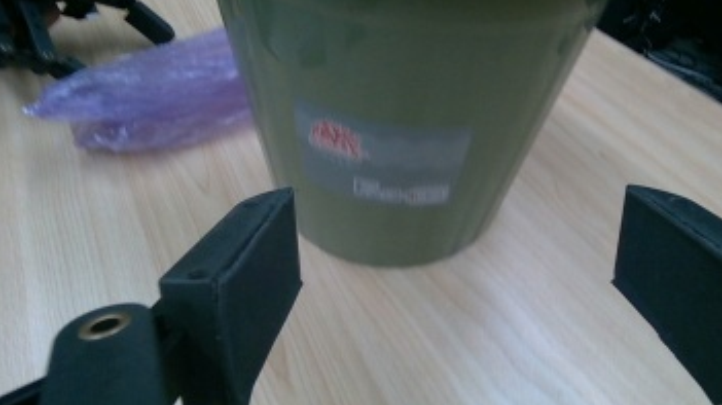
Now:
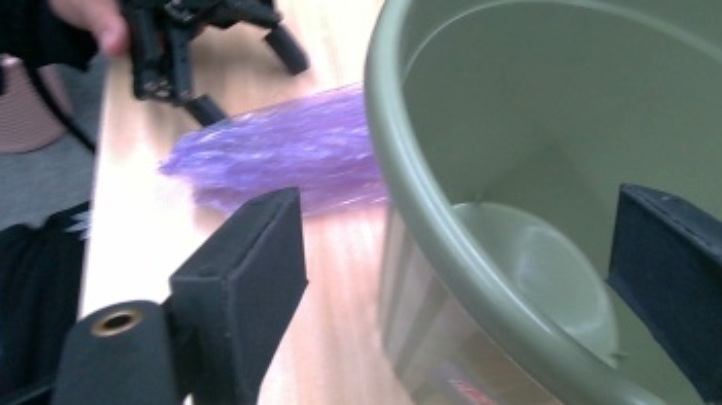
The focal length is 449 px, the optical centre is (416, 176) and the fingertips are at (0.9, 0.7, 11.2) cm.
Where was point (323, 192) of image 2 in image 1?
[205, 114]
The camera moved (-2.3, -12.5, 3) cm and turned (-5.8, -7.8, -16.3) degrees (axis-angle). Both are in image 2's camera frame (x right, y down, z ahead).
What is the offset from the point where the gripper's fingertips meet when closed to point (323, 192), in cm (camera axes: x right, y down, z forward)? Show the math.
In image 1: (205, 114)
Lens distortion: small
Corrected for the turn = (205, 114) rotated by (5.8, 7.8, 16.3) degrees = (302, 24)
Parallax in y = 24 - 192 = -168 px
Pixels from centre = 24 - 176 = -152 px
Depth = (focal length * move down - pixels from centre * move ahead) / parallax = (449 * (-12.5) - (-152) * 3) / (-168) = (-5612.5 - (-456)) / (-168) = -5156.5 / (-168) = 30.7 cm
Right of the camera = (x - centre x) * depth / focal length = (323 - 416) * 30.7 / 449 = -6.4 cm
Down from the camera = (y - centre y) * depth / focal length = (192 - 176) * 30.7 / 449 = 1.1 cm
From the fingertips = (right, down, depth) - fingertips = (-6.4, 1.1, 30.7) - (0.9, 0.7, 11.2) = (-7.3, 0.4, 19.5) cm
Between the fingers? no
